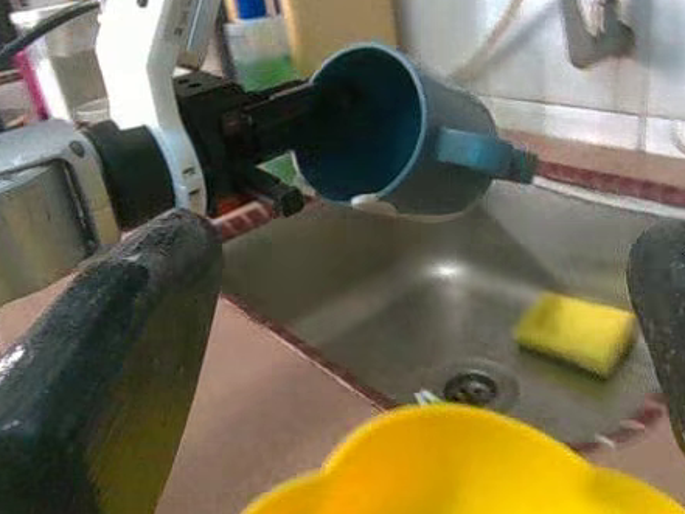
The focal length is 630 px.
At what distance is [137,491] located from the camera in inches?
2.95

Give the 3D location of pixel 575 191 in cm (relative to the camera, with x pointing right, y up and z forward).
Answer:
(21.4, 6.0, 55.9)

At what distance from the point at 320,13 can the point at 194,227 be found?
2.101ft

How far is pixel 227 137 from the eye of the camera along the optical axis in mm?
279

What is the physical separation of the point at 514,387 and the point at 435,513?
370 millimetres

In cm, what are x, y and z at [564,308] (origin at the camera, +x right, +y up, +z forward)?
(21.9, -5.0, 60.6)

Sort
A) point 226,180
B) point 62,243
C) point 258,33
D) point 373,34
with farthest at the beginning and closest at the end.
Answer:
1. point 373,34
2. point 258,33
3. point 226,180
4. point 62,243

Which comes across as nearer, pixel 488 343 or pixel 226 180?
pixel 226 180

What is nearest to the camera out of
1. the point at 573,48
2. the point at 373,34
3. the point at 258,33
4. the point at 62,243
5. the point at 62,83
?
the point at 62,243

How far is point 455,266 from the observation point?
2.376ft

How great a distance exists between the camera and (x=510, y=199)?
63.7 centimetres

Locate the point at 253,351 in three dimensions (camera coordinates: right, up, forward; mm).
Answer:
(-57, -61, 415)

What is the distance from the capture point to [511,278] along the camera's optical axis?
0.678 meters

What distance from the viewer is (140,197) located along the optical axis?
0.838 feet

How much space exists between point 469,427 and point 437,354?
41.6cm

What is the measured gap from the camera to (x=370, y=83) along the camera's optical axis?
33.2 centimetres

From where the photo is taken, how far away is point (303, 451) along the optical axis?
328 millimetres

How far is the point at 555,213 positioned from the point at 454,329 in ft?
0.538

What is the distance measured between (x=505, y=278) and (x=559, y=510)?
1.578 feet

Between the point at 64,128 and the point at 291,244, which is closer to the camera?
the point at 64,128

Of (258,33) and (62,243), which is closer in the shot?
(62,243)

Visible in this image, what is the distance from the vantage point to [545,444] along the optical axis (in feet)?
0.729
